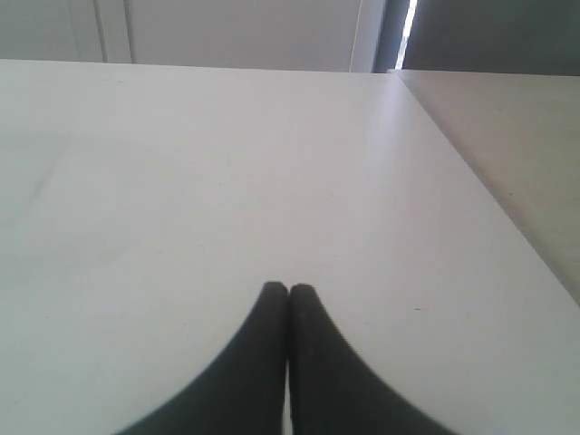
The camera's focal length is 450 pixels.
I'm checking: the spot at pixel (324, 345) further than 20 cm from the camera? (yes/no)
no

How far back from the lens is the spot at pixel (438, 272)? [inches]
Its depth is about 13.7 in.

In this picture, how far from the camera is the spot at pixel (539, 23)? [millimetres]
Maybe 902 mm.

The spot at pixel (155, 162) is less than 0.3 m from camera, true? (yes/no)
no

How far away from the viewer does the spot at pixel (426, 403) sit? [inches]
Its depth is about 10.2 in.

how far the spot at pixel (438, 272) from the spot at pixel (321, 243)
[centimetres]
My estimate is 9.4 cm.

